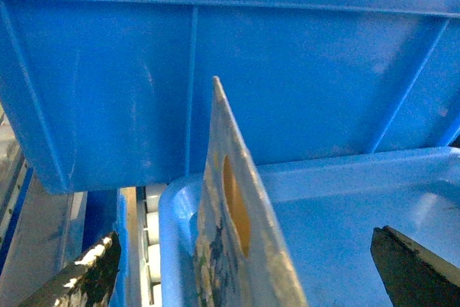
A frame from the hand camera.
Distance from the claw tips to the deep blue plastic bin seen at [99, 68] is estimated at 6.0 in.
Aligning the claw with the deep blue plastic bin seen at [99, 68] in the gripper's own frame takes 3.4 in left and 1.1 in up.
